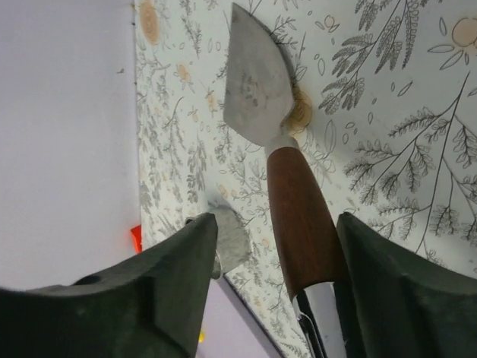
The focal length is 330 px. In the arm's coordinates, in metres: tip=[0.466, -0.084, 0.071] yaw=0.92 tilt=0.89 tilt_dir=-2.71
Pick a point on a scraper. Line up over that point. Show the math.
Scraper: pixel (257, 93)
Going straight down, the gripper lands at: (361, 173)
Offset right in the image ≈ -0.088 m
Offset up in the image ≈ 0.031 m
Image right, in the arm's axes = (cos(yaw), sin(yaw)) = (cos(0.92), sin(0.92)) = (0.606, 0.796)
Image up, in the arm's axes = (-sin(yaw), cos(yaw)) = (-0.796, 0.606)
Move = offset right × image right + offset up × image up = -0.088 × (0.606, 0.796) + 0.031 × (-0.796, 0.606) = (-0.078, -0.051) m
New position = tip + move = (0.466, -0.084) + (-0.078, -0.051) = (0.388, -0.135) m
Length of the move = √((-0.078)² + (-0.051)²) = 0.093 m
Lined up to begin with (within 0.02 m)? 0.093 ≥ 0.02, so no
